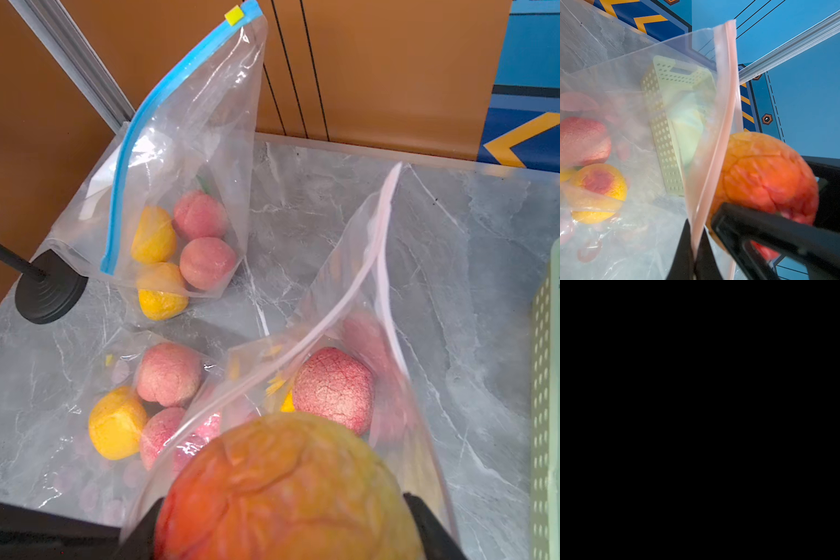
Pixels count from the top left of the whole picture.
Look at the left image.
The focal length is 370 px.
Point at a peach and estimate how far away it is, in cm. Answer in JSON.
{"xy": [288, 516], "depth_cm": 6.4}
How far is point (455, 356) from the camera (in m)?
0.36
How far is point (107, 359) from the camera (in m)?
0.47
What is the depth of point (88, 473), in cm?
41.4
